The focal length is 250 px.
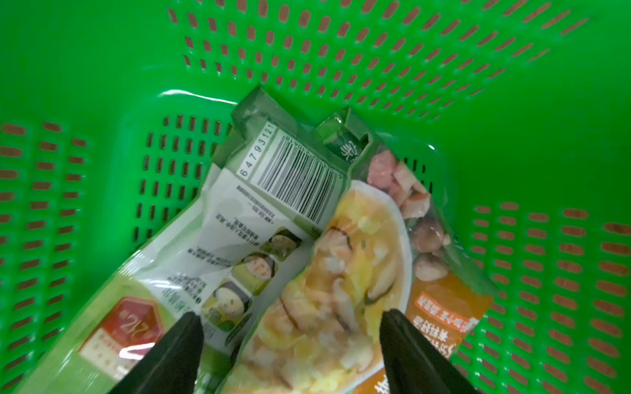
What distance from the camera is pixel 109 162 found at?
107 mm

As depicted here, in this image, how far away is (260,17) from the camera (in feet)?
0.28

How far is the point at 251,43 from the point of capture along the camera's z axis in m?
0.10

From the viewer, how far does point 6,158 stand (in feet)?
0.24

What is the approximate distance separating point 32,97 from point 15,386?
102 millimetres

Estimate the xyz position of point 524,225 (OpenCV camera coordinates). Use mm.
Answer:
(110, 14, 141)

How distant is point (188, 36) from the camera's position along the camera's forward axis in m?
0.09

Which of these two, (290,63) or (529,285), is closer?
(290,63)

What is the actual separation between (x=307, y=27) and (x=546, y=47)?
0.09 m

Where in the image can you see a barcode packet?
(220, 236)

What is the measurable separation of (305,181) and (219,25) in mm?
67

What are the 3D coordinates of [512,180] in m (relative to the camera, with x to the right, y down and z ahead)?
(0.106, -0.009, 0.143)

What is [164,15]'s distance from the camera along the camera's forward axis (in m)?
0.08

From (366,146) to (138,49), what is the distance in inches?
4.19

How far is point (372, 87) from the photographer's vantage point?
0.12m

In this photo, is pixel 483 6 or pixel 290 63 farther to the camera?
pixel 290 63

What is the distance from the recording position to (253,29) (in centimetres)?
9.2

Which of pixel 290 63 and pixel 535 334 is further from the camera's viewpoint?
pixel 535 334
